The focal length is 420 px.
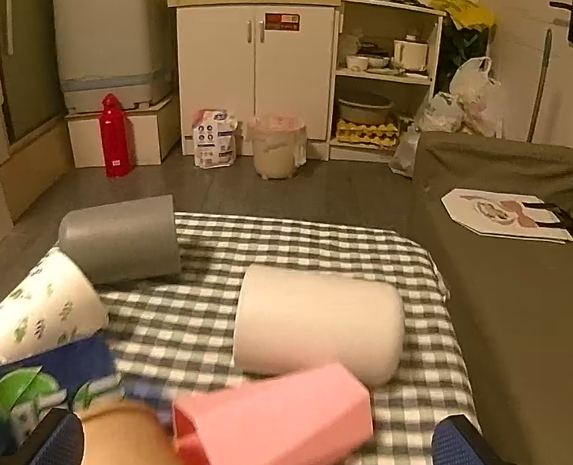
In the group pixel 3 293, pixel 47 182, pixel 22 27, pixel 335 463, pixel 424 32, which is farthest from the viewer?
pixel 424 32

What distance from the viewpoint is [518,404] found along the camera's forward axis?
1.625ft

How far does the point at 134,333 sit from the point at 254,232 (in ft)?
0.580

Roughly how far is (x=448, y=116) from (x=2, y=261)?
192.9 centimetres

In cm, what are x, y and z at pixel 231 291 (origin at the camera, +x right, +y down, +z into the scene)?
(-4.7, 5.0, 35.5)

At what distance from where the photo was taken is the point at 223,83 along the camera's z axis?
1.839 metres

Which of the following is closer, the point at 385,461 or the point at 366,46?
the point at 385,461

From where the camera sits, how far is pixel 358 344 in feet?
0.774

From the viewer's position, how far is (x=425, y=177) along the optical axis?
1065mm

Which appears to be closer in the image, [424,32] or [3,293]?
[3,293]

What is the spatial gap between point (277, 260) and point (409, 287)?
0.126 metres

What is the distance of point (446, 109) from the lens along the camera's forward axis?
180.1 cm

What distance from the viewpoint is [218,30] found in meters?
1.712

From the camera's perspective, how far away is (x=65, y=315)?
0.253m

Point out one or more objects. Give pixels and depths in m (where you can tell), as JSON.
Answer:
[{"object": "leaf-print cup", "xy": [46, 306], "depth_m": 0.246}, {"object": "blue-labelled water bottle", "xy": [36, 394]}, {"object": "pink faceted cup", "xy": [281, 435], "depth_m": 0.178}, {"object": "grey sofa", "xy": [532, 335], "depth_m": 0.608}, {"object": "white cup", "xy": [315, 330], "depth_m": 0.239}]

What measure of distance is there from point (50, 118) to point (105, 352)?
192.4 centimetres

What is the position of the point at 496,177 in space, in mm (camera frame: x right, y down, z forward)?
(566, -165, 1032)

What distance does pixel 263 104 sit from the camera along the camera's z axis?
188.5cm
